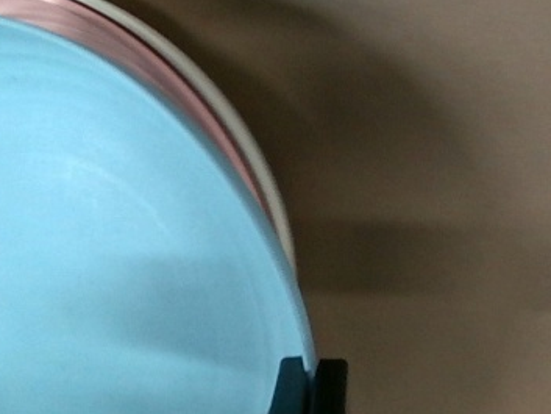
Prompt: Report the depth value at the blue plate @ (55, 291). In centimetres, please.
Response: about 21.3 centimetres

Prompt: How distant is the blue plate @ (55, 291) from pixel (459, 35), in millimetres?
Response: about 155 millimetres

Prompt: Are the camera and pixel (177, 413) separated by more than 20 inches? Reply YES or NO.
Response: NO

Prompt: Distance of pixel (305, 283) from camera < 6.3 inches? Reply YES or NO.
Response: NO

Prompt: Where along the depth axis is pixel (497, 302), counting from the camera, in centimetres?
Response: about 20.8 centimetres

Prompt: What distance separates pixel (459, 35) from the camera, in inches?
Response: about 6.8 inches

